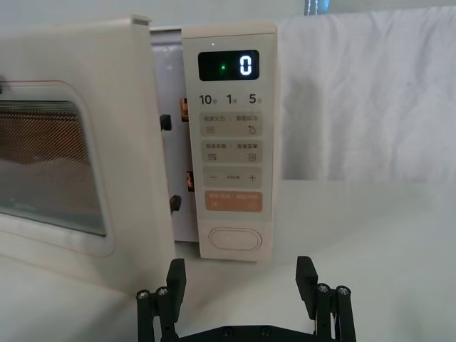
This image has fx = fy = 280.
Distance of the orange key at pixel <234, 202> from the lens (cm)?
29 centimeters
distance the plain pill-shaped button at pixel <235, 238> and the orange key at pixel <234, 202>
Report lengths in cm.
4 centimeters
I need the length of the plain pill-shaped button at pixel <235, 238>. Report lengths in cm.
6 centimeters
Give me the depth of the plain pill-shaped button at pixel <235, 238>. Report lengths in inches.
12 inches
